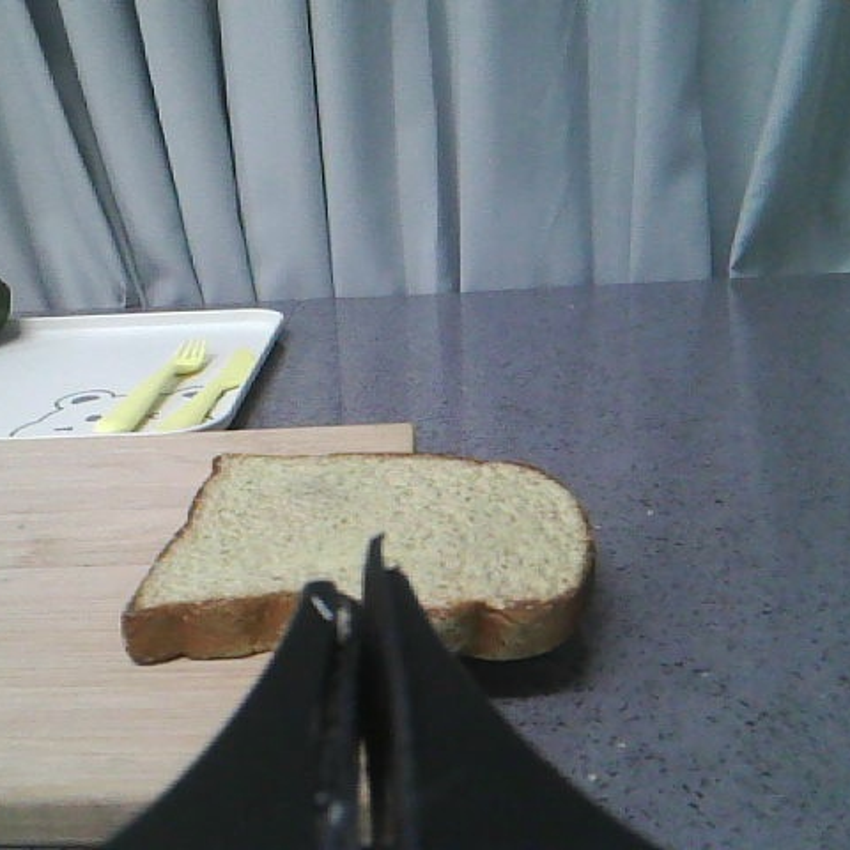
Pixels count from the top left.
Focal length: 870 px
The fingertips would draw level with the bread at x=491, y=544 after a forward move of 15 cm.
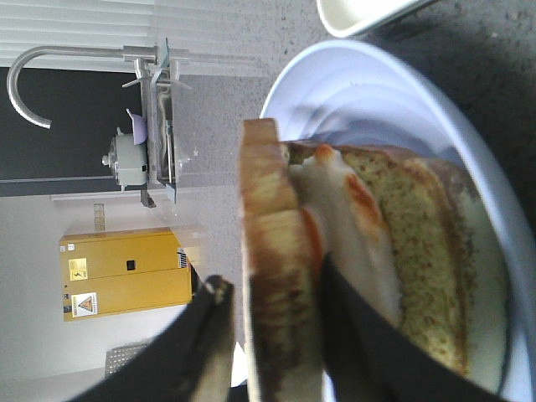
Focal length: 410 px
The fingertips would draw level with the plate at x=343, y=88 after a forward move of 11 cm.
